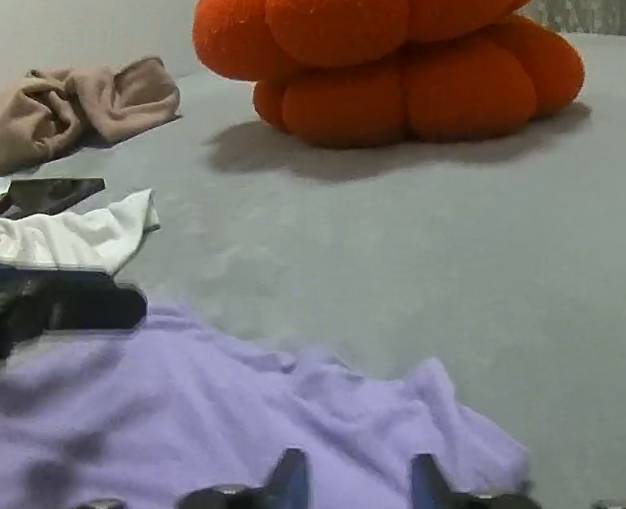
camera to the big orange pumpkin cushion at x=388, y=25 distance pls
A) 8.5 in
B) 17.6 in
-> B
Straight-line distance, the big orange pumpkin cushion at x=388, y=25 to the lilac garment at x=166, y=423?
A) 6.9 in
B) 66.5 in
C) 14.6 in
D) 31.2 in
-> C
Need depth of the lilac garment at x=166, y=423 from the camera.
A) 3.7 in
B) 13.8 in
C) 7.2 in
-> C
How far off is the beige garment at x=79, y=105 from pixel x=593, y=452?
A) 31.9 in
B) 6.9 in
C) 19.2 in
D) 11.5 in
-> A
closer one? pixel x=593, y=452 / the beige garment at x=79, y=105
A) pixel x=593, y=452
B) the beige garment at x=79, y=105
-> A
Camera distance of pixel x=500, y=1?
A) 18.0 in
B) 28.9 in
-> A
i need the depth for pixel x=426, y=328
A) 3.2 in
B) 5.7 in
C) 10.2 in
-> C
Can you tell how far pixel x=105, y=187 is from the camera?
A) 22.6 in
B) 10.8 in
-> A
